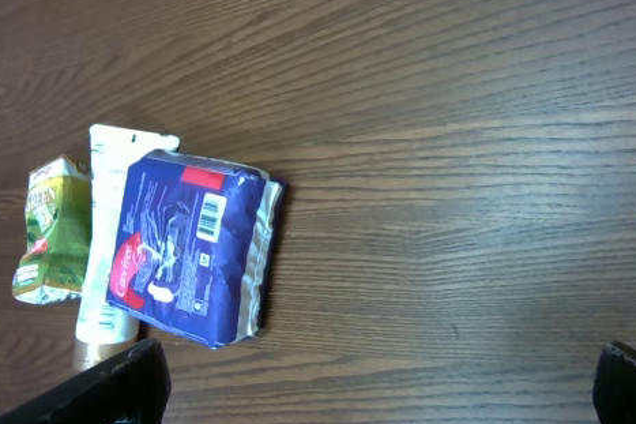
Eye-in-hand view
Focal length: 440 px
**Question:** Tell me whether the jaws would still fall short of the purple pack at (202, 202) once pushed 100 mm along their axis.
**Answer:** Yes.

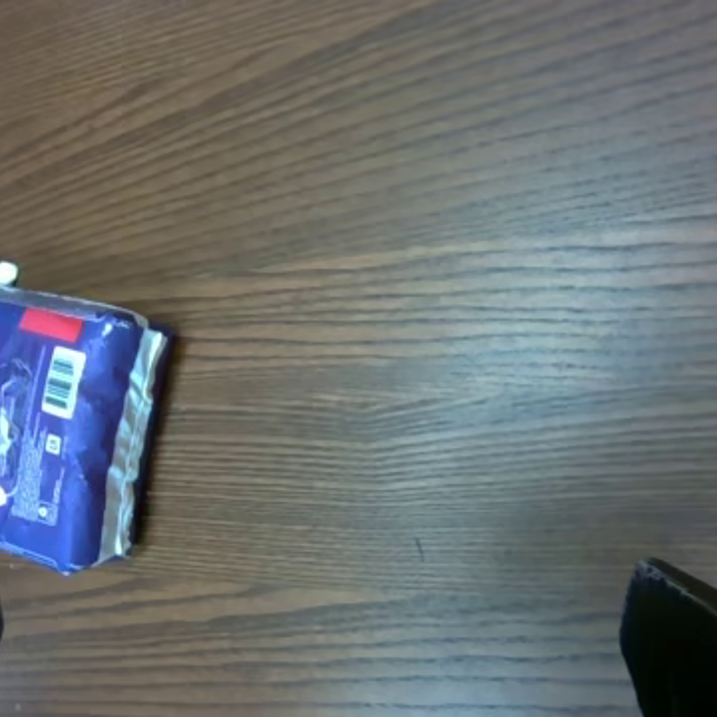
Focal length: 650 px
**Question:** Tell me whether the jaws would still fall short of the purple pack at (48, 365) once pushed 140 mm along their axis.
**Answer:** Yes.

